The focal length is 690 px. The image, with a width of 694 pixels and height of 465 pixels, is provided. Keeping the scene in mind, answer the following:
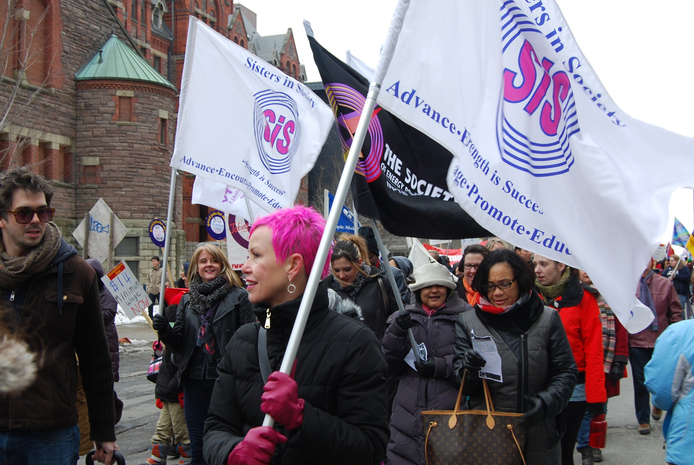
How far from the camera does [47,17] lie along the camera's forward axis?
2646 cm

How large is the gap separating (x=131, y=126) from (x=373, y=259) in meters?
24.6

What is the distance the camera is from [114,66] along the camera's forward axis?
27.8 m

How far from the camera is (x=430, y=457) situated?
358 cm

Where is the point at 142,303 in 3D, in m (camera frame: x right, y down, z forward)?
(-2.73, 0.94, 9.27)

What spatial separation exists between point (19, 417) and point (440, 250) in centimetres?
1652

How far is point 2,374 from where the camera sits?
135 cm

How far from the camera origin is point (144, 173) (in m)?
28.5

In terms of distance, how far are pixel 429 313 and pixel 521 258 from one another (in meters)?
0.96

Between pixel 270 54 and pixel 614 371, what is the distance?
179 feet

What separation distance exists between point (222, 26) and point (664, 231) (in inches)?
1846

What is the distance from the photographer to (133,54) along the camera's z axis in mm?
29227

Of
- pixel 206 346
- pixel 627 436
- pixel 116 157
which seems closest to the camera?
pixel 206 346

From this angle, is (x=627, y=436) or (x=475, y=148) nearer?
(x=475, y=148)

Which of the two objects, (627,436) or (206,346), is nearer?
(206,346)

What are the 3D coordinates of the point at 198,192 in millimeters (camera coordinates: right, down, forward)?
(-1641, -443, 7680)

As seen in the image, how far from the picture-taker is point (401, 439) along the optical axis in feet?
13.8

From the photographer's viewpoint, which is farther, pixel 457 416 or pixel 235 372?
pixel 457 416

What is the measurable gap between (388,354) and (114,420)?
168cm

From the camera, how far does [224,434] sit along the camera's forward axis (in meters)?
2.41

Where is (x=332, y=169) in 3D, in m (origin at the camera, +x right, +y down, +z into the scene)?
(-0.97, -4.28, 47.34)

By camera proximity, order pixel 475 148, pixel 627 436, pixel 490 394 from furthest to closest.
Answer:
pixel 627 436
pixel 490 394
pixel 475 148

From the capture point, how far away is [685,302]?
749 inches
